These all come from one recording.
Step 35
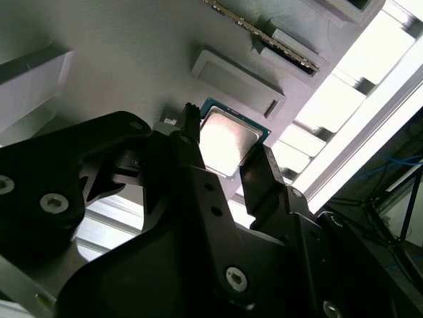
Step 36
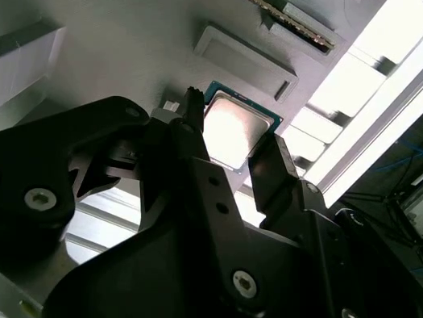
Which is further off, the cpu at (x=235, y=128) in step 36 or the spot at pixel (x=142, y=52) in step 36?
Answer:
spot at pixel (x=142, y=52) in step 36
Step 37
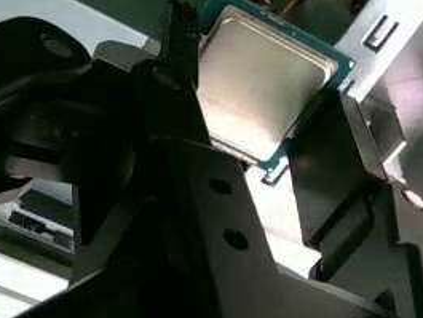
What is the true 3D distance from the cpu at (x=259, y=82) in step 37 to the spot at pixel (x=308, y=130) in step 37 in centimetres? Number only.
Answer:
1.7
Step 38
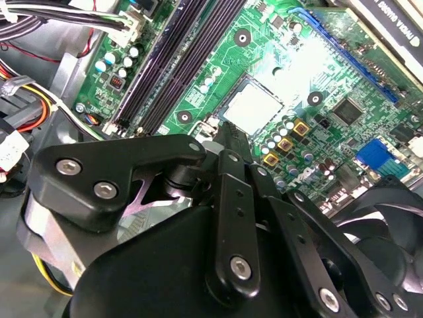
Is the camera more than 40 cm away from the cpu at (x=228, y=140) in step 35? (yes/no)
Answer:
no
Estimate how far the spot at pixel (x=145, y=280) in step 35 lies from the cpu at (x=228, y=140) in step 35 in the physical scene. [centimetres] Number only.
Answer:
10.0
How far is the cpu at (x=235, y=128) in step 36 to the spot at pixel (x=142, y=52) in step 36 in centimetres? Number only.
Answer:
7.3
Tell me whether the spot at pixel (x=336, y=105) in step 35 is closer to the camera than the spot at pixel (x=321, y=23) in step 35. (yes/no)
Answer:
no
